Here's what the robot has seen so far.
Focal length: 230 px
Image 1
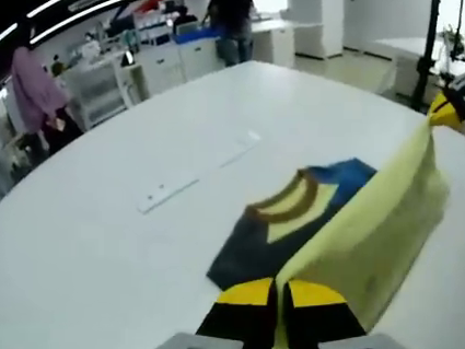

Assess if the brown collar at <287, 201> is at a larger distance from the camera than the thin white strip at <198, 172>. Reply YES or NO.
NO.
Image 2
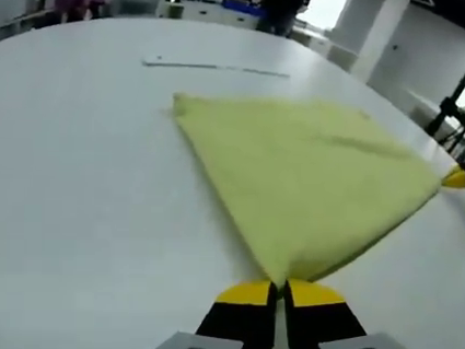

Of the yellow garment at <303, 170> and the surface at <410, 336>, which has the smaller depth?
The surface at <410, 336>.
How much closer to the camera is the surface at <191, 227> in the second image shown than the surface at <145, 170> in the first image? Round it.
0.36 meters.
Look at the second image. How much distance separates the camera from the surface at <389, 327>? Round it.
0.10 meters.
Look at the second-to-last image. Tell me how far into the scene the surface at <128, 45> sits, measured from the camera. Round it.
4.60 meters.
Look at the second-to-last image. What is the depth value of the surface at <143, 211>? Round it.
0.41 meters.
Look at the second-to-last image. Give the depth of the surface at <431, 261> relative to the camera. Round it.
0.22 meters.
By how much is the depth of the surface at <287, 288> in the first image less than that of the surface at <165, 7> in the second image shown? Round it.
1.60 meters.
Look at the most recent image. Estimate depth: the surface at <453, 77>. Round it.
2.65 meters.
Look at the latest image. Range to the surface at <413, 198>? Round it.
0.22 meters.
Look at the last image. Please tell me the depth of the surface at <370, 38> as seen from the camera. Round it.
3.22 meters.
